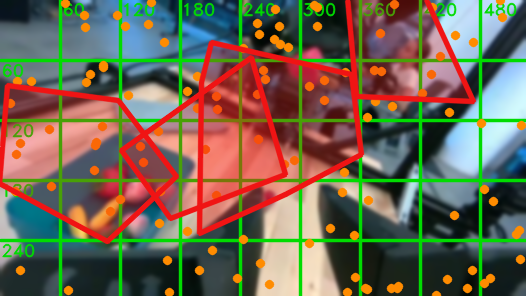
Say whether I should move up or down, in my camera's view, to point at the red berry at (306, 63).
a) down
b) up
b
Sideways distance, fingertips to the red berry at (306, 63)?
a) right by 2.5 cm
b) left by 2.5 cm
a
